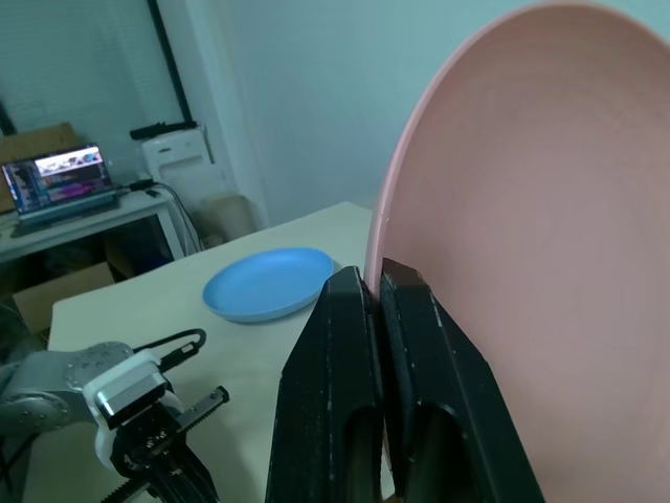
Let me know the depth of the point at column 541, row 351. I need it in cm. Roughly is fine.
14 centimeters
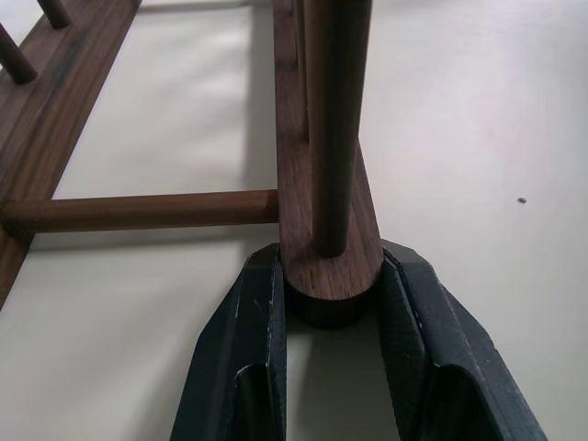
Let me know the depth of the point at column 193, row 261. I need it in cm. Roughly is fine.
11 centimeters
